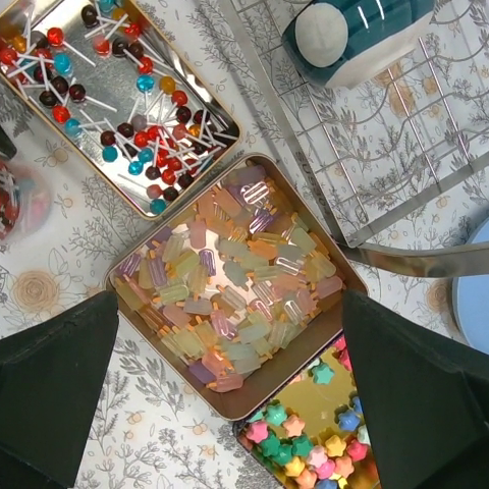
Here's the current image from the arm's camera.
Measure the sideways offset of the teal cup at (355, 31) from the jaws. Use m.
My estimate is 0.083 m to the right.
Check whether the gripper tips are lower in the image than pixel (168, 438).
No.
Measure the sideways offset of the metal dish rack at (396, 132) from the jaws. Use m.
My estimate is 0.173 m to the right.
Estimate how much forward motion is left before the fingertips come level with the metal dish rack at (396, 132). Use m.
0.285 m.
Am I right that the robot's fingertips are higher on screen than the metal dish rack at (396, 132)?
No.
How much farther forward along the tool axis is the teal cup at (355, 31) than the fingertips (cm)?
Close to 20.5 cm.
